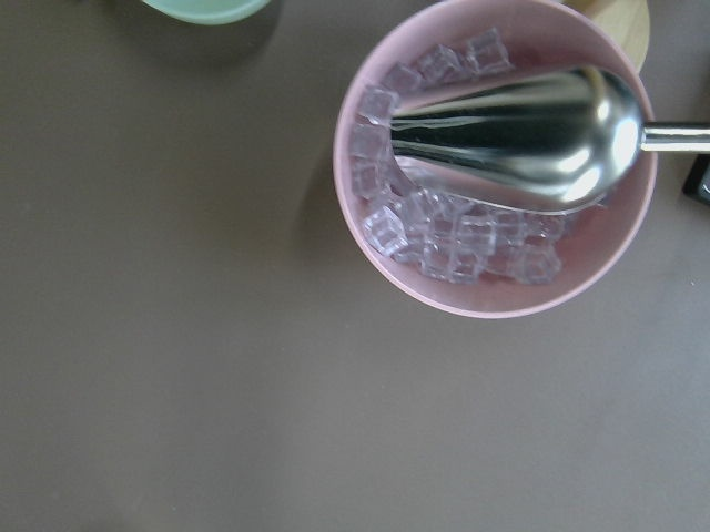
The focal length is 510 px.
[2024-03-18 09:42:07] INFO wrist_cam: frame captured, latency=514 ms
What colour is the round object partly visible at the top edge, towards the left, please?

Pale green

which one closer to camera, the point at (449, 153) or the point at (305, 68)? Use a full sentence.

Between the point at (449, 153) and the point at (305, 68), the one more in the foreground is the point at (449, 153).

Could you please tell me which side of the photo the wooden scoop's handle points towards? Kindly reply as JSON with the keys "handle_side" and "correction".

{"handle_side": "right", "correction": "The scoop is shiny metal, not wooden."}

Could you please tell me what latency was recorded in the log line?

The recorded latency was 514 ms.

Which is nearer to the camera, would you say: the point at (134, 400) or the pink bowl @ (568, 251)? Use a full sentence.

Between the point at (134, 400) and the pink bowl @ (568, 251), the one that comes first in depth is the pink bowl @ (568, 251).

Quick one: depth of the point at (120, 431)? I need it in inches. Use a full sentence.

From the lens, the point at (120, 431) is about 16.1 inches away.

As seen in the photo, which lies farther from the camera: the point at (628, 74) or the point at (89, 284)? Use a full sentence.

Comparing the point at (628, 74) with the point at (89, 284), the object at greater depth is the point at (89, 284).

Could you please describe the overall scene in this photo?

A pink bowl holding clear, ice-like cubes sits on a plain grey-brown surface, with a shiny metal scoop resting in it. Part of a pale green round object shows at the top edge, and a bit of something light wooden is visible behind the bowl. Much of the surface is empty.

